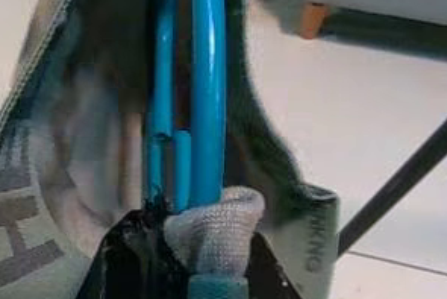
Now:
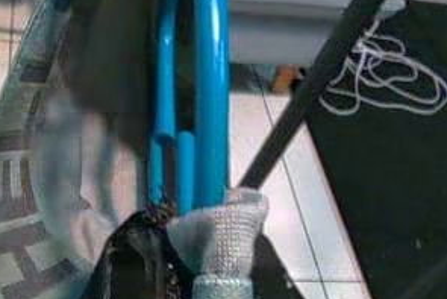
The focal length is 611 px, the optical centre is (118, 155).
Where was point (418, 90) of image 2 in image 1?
out of view
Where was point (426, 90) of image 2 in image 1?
out of view
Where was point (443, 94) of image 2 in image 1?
out of view
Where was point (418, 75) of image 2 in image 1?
out of view
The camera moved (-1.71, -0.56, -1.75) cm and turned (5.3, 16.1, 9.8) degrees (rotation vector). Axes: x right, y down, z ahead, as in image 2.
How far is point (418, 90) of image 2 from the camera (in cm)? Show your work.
Match in image 1: out of view, so can't triangulate
Depth ≈ 135.6 cm
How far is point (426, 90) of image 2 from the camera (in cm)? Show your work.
Match in image 1: out of view, so can't triangulate
Depth ≈ 136.1 cm
